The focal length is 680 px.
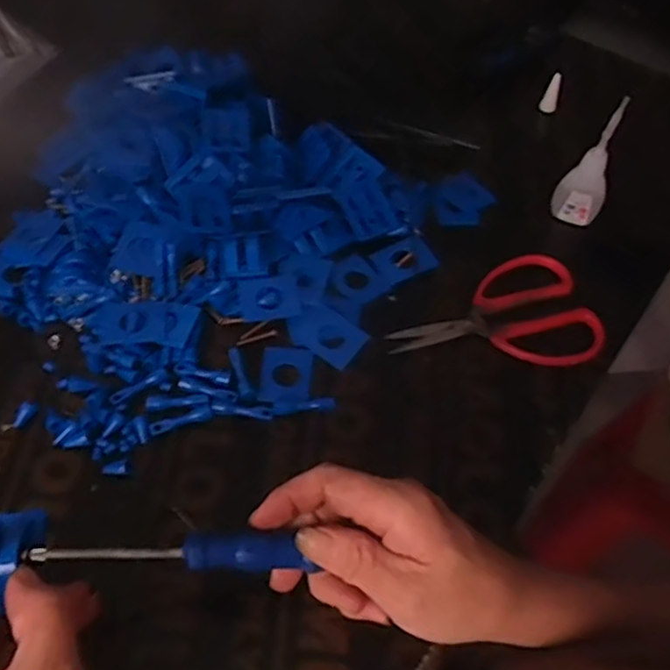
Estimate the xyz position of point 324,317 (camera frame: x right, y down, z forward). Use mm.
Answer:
(-7, -12, 457)

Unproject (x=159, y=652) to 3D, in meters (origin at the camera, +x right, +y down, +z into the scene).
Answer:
(-0.087, 0.158, 0.341)

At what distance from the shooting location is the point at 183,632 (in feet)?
1.140

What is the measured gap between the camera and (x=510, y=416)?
1.422 ft

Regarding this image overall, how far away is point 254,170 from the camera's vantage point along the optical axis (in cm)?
49.8

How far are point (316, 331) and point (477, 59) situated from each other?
36.1 centimetres

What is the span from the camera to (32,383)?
42.9 cm

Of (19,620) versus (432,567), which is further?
(432,567)

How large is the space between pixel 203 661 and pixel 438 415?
19.4 cm

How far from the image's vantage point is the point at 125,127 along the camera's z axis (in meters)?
0.510

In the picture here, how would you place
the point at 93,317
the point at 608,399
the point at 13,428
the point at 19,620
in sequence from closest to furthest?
the point at 19,620
the point at 13,428
the point at 93,317
the point at 608,399

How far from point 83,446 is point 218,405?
0.081 meters

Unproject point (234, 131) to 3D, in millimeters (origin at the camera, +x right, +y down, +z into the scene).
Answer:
(-74, -151, 506)

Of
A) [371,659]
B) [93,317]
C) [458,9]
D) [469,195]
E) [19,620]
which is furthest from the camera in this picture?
[458,9]

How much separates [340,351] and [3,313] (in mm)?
224

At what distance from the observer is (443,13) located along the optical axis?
2.207 ft

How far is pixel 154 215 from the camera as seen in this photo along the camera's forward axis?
19.28 inches

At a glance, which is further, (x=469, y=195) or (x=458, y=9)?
(x=458, y=9)

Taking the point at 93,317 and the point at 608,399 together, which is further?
the point at 608,399

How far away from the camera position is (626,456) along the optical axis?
2.570ft

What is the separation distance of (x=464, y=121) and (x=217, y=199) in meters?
0.299

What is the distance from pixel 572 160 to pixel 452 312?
9.36 inches

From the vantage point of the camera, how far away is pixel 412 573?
30.8cm
